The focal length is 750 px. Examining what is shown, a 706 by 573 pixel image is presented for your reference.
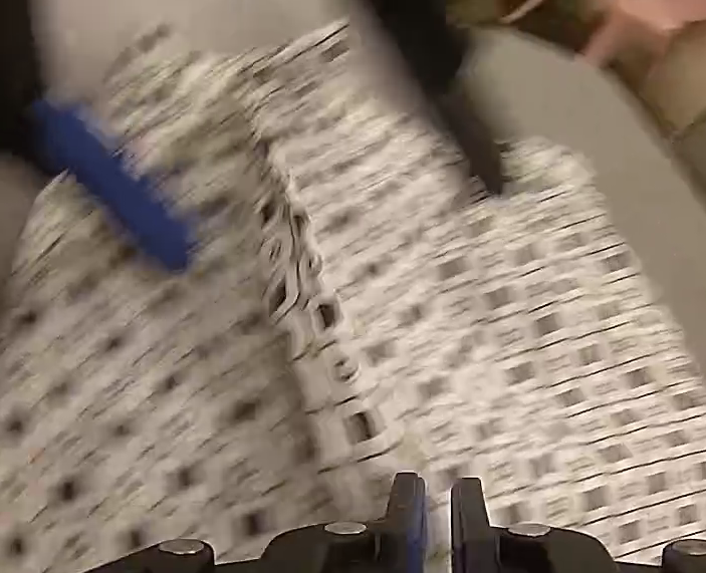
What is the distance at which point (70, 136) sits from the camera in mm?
184

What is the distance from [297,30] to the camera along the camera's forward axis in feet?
1.310

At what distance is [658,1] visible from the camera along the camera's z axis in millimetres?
1790

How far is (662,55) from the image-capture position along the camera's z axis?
187.2 centimetres

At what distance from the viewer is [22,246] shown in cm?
22.0

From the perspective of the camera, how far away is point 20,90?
0.534ft

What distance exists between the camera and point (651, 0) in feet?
5.878
